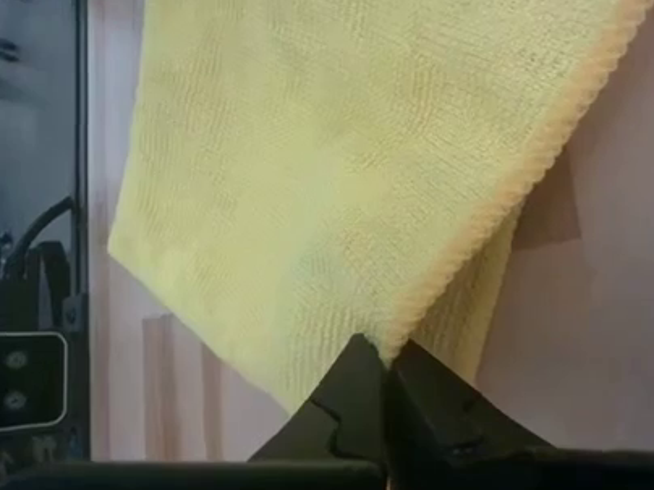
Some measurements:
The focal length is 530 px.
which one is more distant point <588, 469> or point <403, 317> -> Point <403, 317>.
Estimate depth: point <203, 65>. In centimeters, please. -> 15.8 cm.
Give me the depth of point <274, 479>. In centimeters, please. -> 3.4 cm.
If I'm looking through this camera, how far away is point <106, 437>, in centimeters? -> 23.4 cm.
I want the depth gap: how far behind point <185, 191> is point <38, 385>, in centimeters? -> 6.8 cm.
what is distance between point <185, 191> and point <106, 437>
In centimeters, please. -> 13.8 cm.
